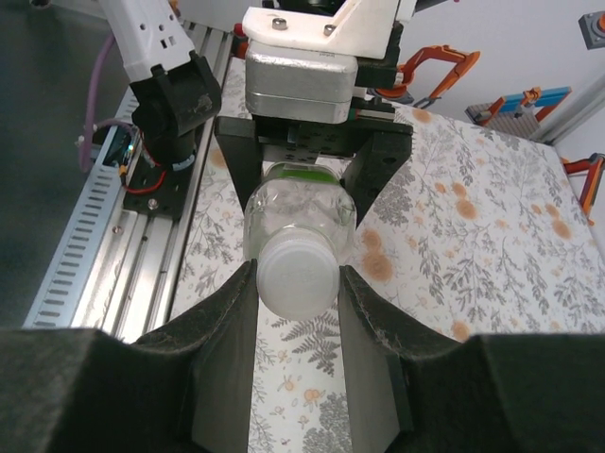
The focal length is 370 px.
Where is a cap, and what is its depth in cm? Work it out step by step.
Pixel: (297, 273)
Edges: (297, 227), (297, 320)
Size in the image = 320 - 227 = 93 px
Physical size: about 3.8 cm
Depth = focal length * physical size / size in the image = 370 * 3.8 / 93 = 15.1 cm
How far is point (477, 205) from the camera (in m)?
0.641
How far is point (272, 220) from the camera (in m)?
0.167
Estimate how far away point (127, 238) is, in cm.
43.6
